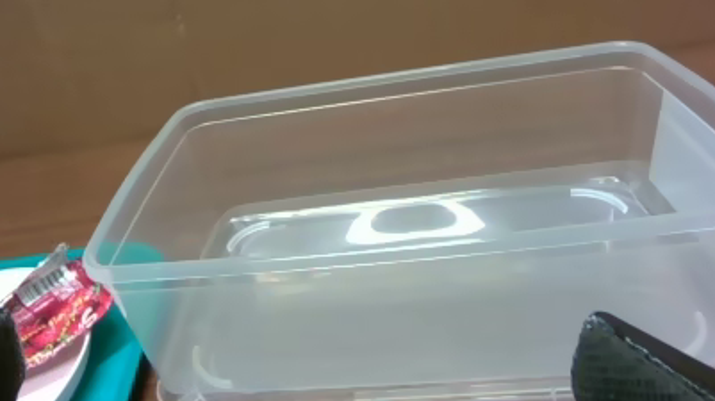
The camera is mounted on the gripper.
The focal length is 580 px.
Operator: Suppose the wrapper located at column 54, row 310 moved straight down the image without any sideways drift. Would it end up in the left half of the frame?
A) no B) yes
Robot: B) yes
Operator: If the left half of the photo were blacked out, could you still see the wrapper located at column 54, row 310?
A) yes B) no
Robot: B) no
